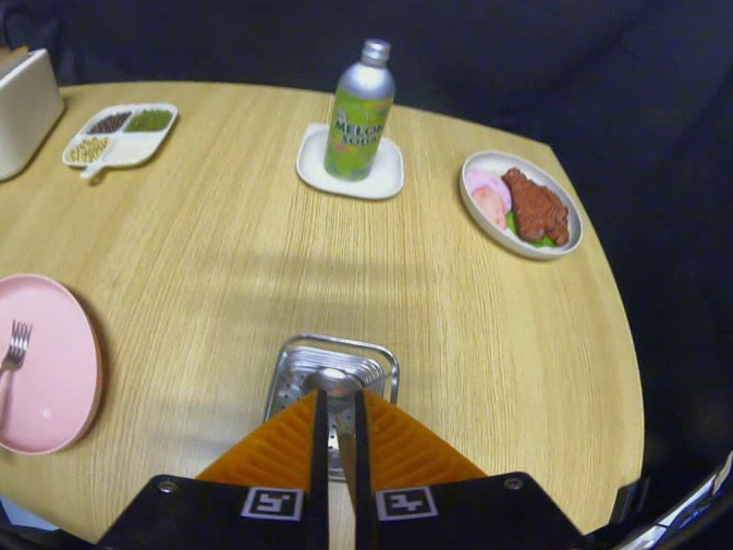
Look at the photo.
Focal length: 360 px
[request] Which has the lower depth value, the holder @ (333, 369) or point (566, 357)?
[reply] the holder @ (333, 369)
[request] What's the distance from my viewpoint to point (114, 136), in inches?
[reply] 14.9 inches
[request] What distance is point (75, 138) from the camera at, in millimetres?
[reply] 358 millimetres
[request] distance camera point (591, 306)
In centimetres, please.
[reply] 39.3 centimetres
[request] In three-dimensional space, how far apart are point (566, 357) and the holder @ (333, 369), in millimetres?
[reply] 260 millimetres
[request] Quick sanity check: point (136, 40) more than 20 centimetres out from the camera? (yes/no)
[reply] yes
